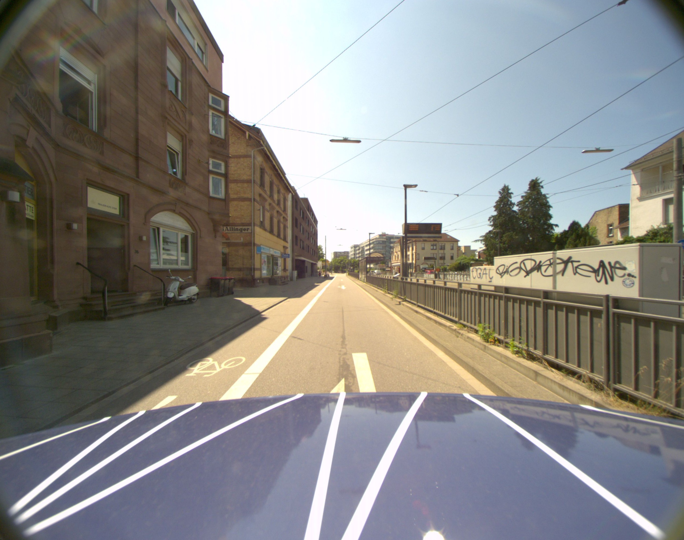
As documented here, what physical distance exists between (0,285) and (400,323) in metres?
7.89

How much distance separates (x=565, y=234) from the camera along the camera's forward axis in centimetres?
3631

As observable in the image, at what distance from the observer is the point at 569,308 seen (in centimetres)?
263

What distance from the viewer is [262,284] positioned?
22230 millimetres

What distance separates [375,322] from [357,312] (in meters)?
1.78

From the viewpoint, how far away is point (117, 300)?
7594 mm

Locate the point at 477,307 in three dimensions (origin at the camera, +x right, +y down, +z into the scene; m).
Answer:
(2.46, 0.64, 4.41)

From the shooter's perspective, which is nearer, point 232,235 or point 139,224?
point 139,224

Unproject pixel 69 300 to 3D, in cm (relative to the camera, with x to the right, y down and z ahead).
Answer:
(-722, 74, 634)

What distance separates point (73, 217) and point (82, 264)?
126cm

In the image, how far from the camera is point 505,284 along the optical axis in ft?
12.1

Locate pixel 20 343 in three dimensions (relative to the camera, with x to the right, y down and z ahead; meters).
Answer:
(-5.10, 1.11, 3.79)

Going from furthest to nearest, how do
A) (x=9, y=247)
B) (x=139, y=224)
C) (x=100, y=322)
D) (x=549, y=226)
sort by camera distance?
1. (x=549, y=226)
2. (x=139, y=224)
3. (x=100, y=322)
4. (x=9, y=247)

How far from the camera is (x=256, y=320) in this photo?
8.26 meters

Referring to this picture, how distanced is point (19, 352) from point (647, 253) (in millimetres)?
32890

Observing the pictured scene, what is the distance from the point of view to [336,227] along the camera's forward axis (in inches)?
1607

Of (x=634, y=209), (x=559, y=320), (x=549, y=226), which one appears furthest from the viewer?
(x=549, y=226)

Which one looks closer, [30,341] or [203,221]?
[30,341]

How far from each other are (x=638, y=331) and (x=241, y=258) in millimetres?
21421

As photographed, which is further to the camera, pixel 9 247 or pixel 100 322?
pixel 100 322

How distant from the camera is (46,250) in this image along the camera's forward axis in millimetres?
5741

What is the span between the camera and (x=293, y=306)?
1126cm

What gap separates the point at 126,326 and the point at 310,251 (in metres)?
49.8
